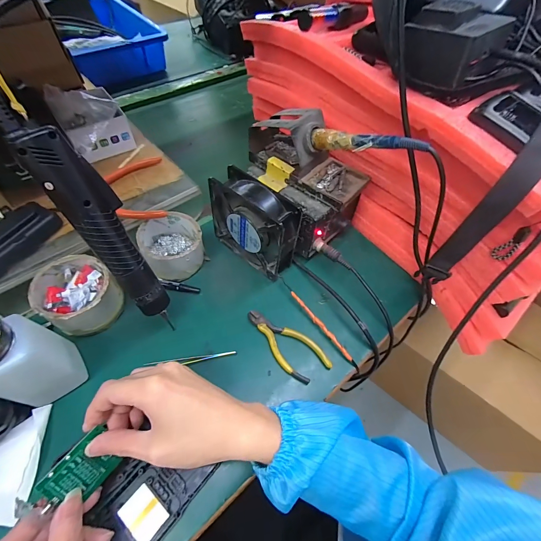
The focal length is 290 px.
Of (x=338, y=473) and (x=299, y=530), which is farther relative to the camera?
(x=299, y=530)

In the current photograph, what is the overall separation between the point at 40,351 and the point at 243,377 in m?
0.200

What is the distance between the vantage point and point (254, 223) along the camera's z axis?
358 millimetres

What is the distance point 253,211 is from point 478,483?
0.339 m

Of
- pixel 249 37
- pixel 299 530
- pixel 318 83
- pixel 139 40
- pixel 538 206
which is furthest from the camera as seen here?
pixel 139 40

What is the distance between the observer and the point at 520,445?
2.348 ft

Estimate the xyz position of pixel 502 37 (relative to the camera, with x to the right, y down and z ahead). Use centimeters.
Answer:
(22.8, -22.9, 28.6)

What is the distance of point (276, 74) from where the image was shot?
1.615 feet

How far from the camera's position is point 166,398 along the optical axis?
9.50 inches

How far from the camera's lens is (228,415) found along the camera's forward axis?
0.249 metres

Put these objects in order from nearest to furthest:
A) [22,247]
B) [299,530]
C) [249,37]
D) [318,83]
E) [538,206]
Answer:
[538,206]
[22,247]
[299,530]
[318,83]
[249,37]

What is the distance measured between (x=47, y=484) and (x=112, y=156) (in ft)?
1.333

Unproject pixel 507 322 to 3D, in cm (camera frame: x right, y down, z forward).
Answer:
(31.5, 6.9, 38.6)

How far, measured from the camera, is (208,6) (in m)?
0.766

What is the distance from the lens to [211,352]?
14.13 inches

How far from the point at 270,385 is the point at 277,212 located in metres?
0.206

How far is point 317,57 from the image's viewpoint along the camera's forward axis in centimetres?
39.9

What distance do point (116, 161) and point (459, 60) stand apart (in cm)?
44.8

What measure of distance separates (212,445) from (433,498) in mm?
203

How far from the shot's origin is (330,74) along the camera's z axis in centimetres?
39.4

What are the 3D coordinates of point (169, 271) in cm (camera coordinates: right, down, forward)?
(-13.4, 0.1, 38.6)

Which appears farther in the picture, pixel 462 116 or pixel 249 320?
pixel 249 320

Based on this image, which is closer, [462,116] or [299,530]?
[462,116]
